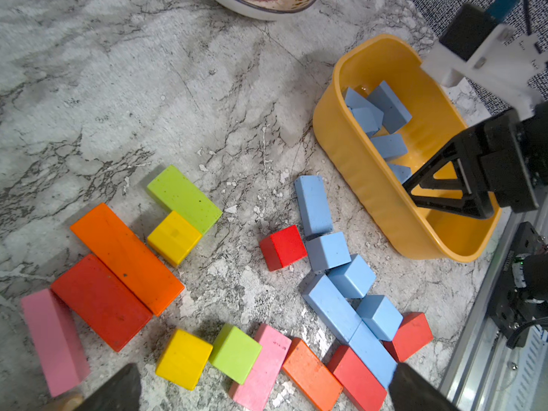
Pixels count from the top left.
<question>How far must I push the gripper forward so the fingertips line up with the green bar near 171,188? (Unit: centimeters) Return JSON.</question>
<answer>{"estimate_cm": 14.1}</answer>
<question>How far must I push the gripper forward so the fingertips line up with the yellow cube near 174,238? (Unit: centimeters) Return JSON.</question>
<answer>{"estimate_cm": 10.4}</answer>
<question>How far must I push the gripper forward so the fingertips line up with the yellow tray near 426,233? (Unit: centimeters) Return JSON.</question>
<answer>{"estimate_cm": 16.2}</answer>
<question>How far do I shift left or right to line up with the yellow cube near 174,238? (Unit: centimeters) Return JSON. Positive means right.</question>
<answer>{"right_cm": -6.5}</answer>
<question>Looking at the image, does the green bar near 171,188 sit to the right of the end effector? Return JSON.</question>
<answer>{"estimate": false}</answer>
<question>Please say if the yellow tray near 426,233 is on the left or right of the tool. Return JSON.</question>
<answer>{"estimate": "right"}</answer>
